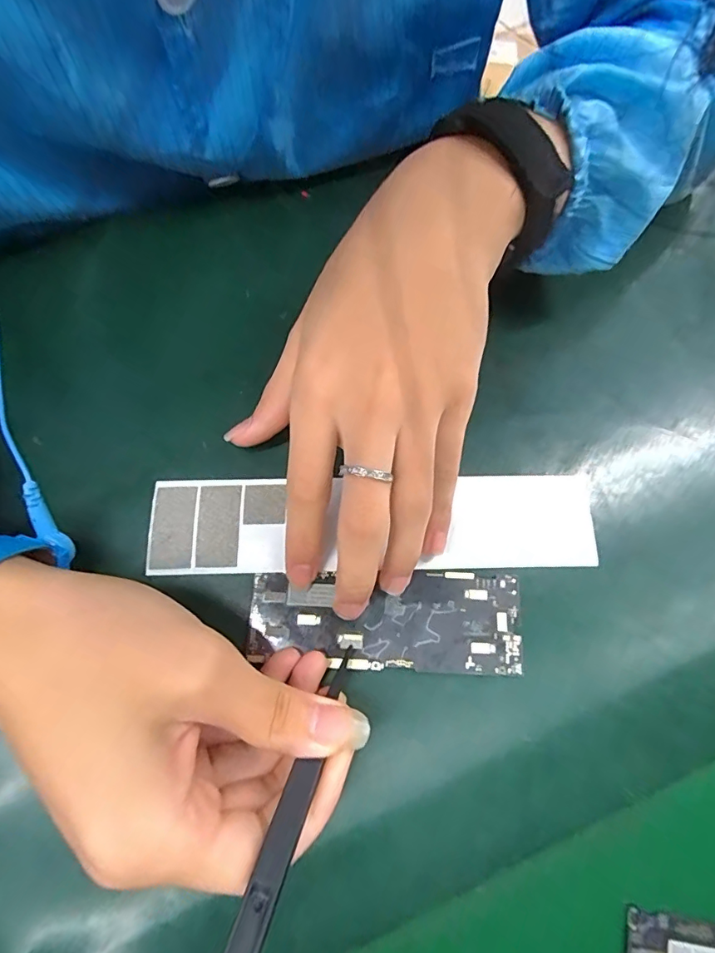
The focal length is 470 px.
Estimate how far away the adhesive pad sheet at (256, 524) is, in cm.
23.5
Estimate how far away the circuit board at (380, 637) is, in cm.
22.1
